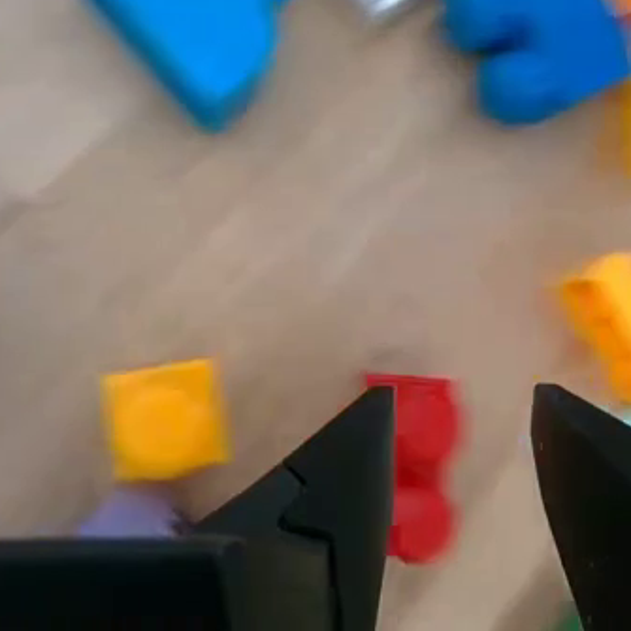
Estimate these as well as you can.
**Work out how much the end effector should move sideways and vertically to point at the red brick at column 420, row 460. (Unit: millimeters) Answer in a sentence.**
Move the gripper 4 mm to the left and 64 mm down.

**Find the distance between the red brick at column 420, row 460 and the camera. (Unit: millimeters) Tell me briefly.**
202 mm, roughly.

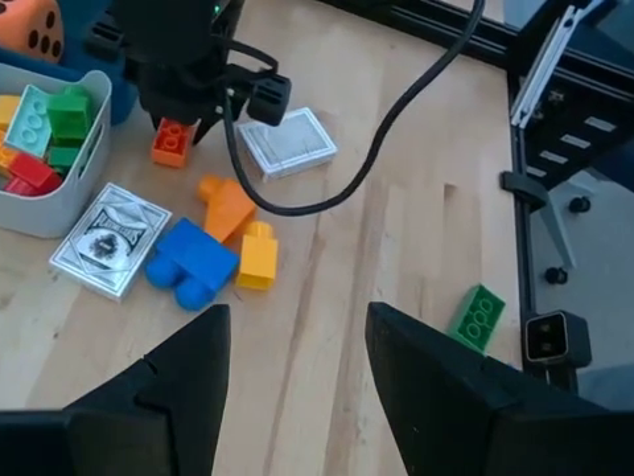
**Find the distance between the yellow brick at column 258, row 255 and the camera. (Unit: millimeters) Tell me briefly.**
374 mm, roughly.

